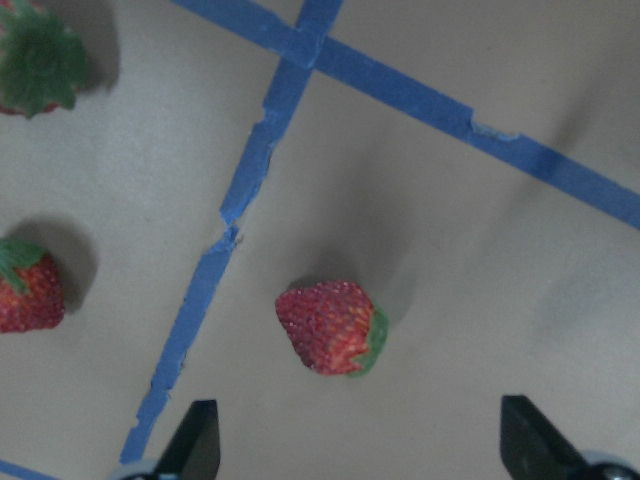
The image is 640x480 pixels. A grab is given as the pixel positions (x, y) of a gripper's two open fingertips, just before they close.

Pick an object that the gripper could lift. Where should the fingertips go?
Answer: [[288, 350], [386, 264]]

